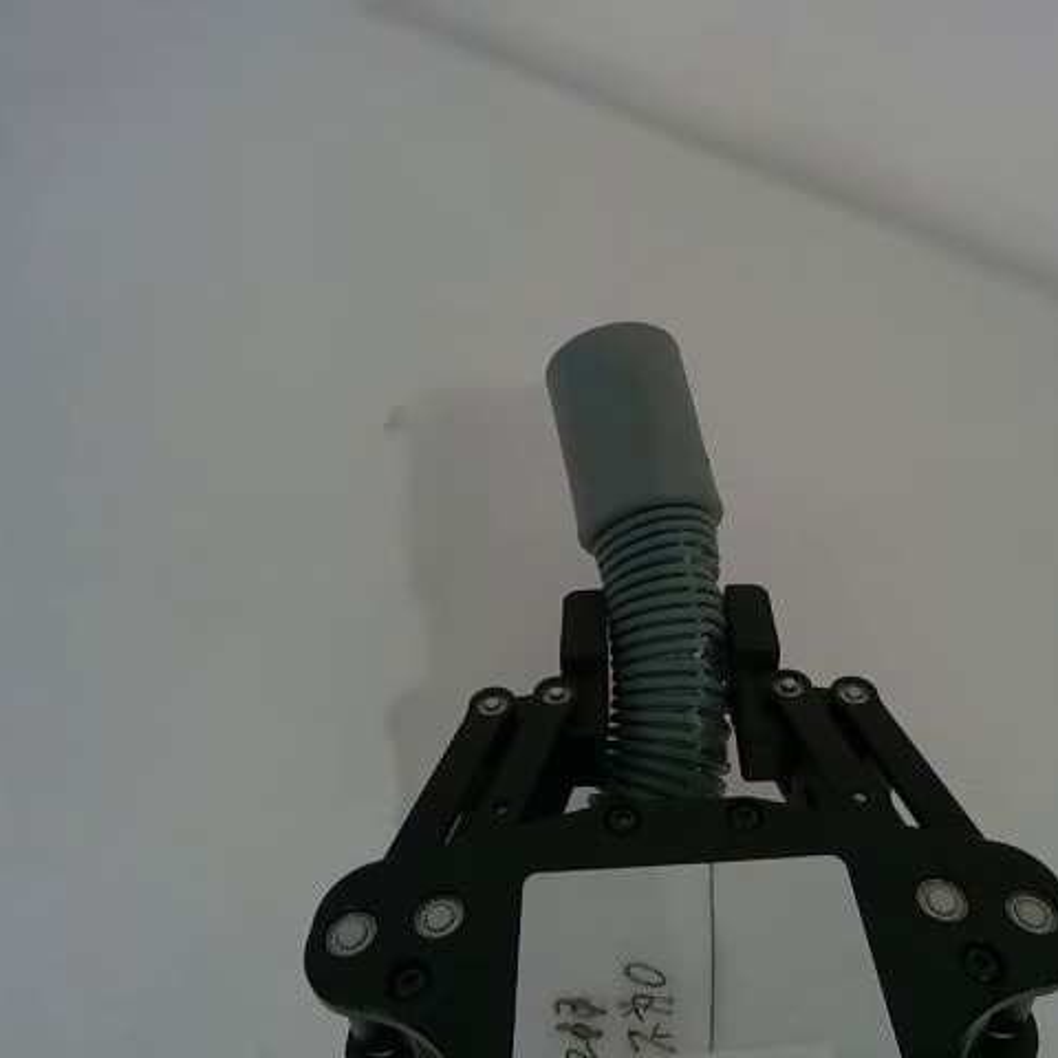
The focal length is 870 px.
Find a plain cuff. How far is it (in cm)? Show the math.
Position in the image: (631, 439)
Edges: (562, 448), (696, 412)
Apparent span = √((696 - 562)² + (448 - 412)²) = 139 px
Actual span ≈ 2.9 cm
Distance from the camera = focal length · actual span / apparent span = 870 · 2.9 / 139 = 18.2 cm
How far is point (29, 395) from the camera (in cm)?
23.7
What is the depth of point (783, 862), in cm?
10.9
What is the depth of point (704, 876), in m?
0.11
